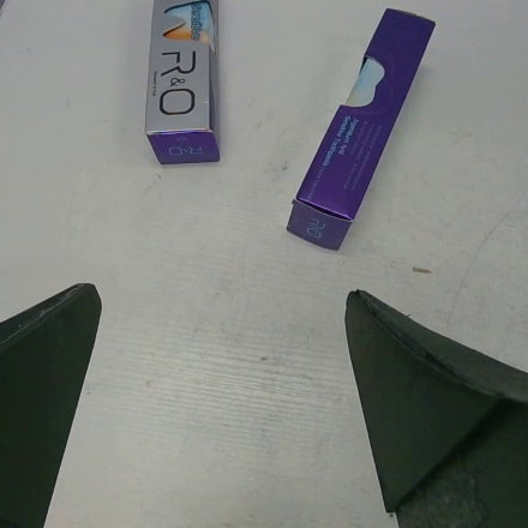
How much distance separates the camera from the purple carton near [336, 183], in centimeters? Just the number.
29.7
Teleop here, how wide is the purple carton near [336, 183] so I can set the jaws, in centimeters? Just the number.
3.8
